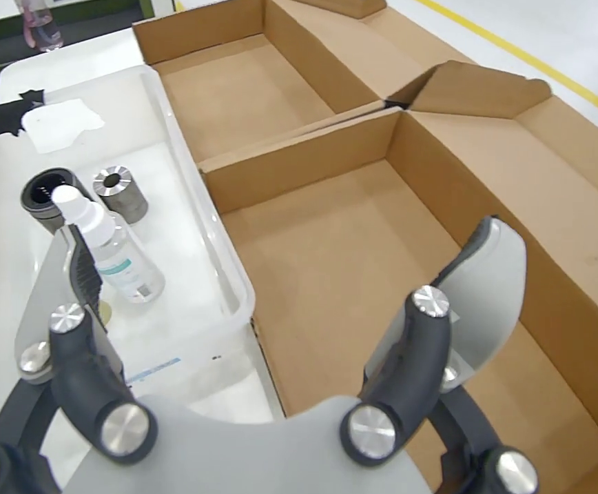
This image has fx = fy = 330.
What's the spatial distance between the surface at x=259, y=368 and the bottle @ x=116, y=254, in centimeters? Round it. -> 14
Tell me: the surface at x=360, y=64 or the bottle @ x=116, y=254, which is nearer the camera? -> bottle @ x=116, y=254
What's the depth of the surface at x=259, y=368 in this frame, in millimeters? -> 277
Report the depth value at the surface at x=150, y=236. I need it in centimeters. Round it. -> 33
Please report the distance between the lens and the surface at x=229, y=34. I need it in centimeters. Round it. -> 49
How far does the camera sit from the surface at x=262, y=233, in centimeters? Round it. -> 33
